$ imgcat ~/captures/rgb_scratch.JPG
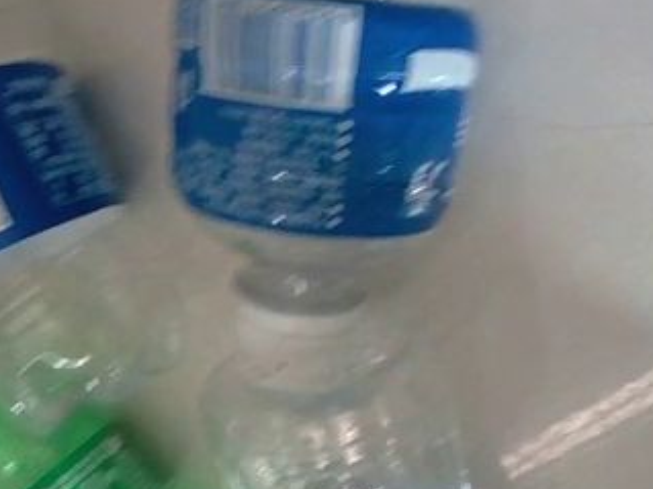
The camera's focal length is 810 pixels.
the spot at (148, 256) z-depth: 0.218 m
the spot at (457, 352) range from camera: 0.221 m
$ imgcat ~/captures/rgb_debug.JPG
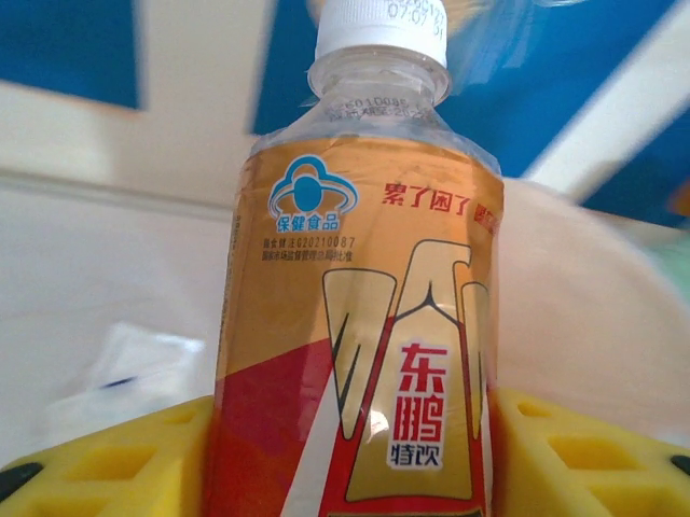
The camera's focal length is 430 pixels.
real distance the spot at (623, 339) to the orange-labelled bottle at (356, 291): 0.392 m
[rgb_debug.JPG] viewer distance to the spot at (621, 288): 0.371 m
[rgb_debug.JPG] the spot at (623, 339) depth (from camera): 0.371 m
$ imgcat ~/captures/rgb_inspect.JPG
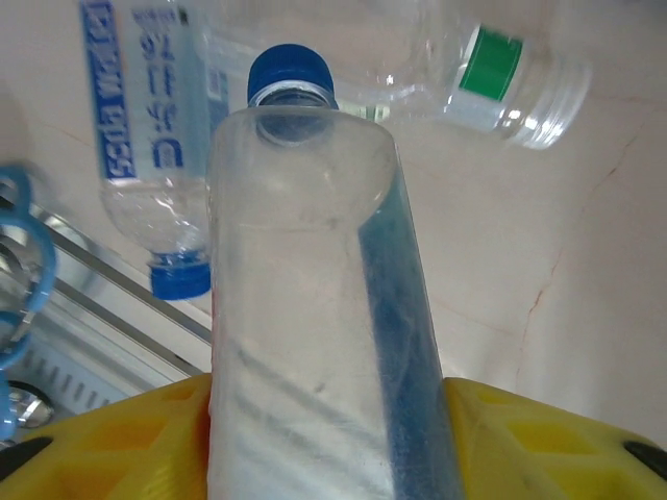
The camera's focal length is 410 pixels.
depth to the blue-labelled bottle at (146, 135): 0.181 m
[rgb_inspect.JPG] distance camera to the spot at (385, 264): 0.089 m
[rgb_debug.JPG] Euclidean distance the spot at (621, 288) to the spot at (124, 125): 0.573 m
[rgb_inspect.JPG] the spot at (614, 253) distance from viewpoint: 0.213 m
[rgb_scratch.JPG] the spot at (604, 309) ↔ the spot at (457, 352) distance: 0.041 m
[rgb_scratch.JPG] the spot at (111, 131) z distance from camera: 0.235 m
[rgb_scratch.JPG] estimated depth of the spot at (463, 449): 0.228 m
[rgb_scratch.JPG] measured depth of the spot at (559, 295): 0.208 m
